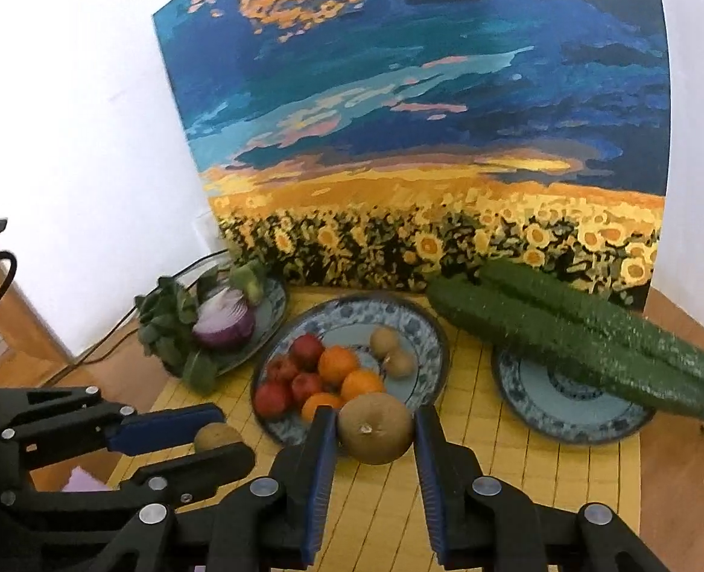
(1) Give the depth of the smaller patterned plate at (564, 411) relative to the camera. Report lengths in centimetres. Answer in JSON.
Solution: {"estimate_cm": 22.8}
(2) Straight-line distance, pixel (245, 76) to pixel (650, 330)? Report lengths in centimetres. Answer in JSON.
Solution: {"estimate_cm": 42.3}
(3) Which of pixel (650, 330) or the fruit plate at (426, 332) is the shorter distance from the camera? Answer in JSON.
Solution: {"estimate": "pixel (650, 330)"}
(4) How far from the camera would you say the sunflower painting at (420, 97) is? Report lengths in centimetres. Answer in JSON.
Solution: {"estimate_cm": 27.3}
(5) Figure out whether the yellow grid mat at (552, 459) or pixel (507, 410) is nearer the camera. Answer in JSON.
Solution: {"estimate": "yellow grid mat at (552, 459)"}
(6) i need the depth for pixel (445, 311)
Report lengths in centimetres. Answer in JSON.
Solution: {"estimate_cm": 29.4}
